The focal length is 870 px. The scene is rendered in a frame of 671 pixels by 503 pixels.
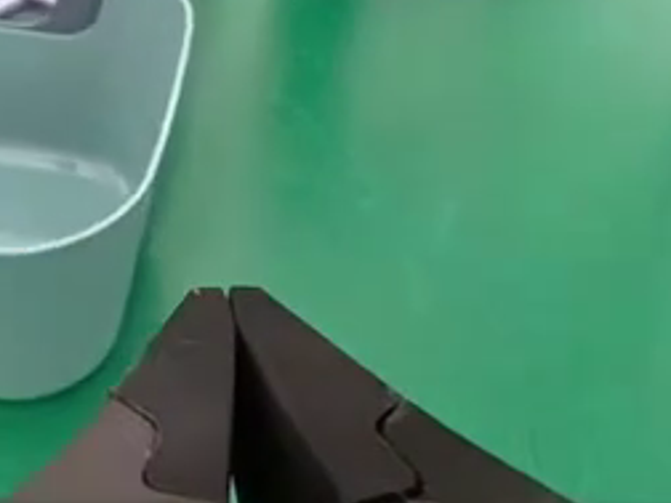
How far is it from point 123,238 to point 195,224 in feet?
0.437

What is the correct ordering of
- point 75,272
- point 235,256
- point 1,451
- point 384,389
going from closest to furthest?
point 384,389 < point 75,272 < point 1,451 < point 235,256

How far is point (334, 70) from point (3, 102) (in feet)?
0.746

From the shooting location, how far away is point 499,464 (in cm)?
7.0

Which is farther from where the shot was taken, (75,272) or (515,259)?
(515,259)

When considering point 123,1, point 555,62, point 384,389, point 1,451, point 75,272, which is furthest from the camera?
point 555,62

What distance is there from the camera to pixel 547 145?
555 mm

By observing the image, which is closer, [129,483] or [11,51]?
[129,483]

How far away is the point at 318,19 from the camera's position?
607 millimetres

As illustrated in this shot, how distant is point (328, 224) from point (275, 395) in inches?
15.11

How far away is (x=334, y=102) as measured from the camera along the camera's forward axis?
0.543 m

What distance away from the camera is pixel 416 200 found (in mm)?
492

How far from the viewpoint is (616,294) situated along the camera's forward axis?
1.573 feet

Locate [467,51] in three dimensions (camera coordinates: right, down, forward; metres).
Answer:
(0.087, -0.137, 0.611)

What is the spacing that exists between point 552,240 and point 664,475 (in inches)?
5.34

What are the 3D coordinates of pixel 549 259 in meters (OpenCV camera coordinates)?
(0.108, 0.003, 0.485)

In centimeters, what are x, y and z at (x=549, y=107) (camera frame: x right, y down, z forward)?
(13.3, -9.3, 58.6)

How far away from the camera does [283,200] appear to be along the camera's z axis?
0.468m

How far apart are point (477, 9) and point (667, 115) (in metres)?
0.145

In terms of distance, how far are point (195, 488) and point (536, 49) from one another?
1.995 feet

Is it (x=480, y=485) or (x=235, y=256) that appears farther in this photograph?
(x=235, y=256)

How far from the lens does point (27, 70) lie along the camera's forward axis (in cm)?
40.8

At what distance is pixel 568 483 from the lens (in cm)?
38.9
